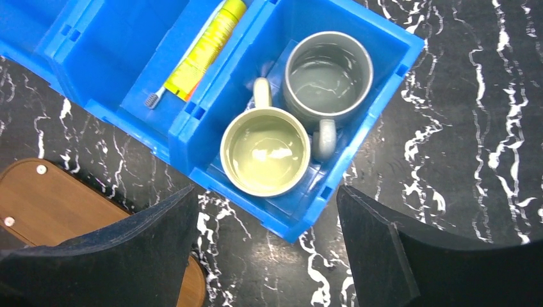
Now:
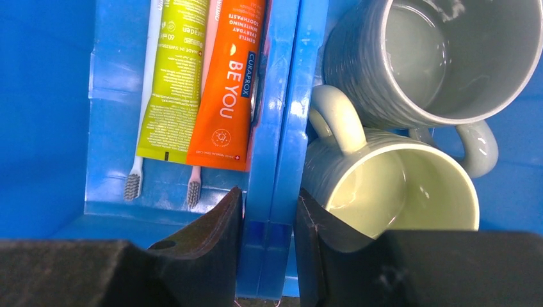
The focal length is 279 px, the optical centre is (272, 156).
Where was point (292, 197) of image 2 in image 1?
moved
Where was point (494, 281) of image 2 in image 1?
on the gripper
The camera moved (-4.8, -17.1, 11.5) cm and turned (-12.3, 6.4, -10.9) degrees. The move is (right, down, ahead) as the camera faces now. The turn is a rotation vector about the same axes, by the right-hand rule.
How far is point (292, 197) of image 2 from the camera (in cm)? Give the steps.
Same point in image 1: it moved, so can't triangulate
Estimated depth ≈ 12.1 cm
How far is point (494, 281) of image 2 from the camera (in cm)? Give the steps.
Same point in image 1: it moves with the camera, so can't triangulate
Estimated depth ≈ 3.1 cm
